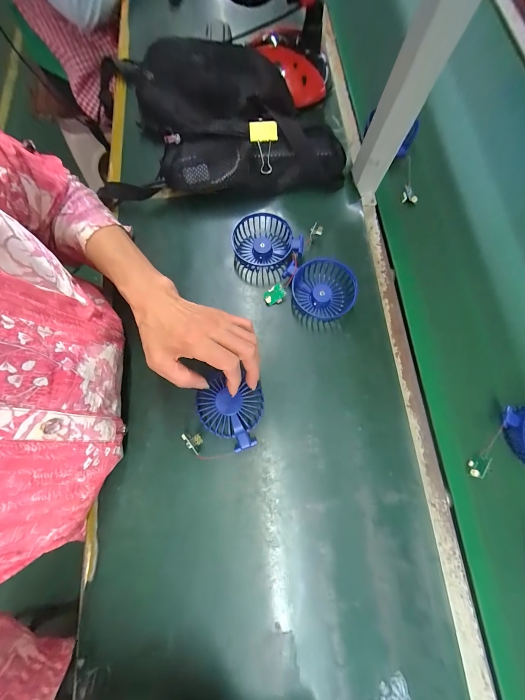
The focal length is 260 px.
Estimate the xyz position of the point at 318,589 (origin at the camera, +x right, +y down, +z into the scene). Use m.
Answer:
(0.065, 0.275, 0.303)

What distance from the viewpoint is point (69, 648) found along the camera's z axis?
0.293 meters

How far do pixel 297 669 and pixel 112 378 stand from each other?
375 millimetres

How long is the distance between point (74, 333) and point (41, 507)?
152 mm

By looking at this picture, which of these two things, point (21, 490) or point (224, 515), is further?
point (224, 515)

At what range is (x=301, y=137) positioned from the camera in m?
0.378

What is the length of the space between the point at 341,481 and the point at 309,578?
0.114 metres

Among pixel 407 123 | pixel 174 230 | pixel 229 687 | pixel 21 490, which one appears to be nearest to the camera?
pixel 21 490

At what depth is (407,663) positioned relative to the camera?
282mm

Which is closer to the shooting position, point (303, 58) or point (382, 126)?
point (382, 126)

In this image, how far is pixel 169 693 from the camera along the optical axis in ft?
0.926

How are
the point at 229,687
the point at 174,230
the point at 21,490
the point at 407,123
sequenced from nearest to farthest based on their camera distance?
the point at 21,490 < the point at 229,687 < the point at 407,123 < the point at 174,230

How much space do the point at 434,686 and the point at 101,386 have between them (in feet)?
1.542

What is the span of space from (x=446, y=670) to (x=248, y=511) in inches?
10.32

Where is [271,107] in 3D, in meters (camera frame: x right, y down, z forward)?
(0.014, -0.355, 0.386)

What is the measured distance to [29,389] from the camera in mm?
210

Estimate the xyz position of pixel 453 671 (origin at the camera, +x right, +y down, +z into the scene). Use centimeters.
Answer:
(20.5, 34.4, 28.3)

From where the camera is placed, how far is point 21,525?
8.40 inches

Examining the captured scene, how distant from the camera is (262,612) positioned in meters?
0.293

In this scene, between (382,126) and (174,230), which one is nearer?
(382,126)

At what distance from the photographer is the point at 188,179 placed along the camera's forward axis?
38.8 cm

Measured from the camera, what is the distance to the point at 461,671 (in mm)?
283

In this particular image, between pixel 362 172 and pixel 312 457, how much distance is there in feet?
1.367
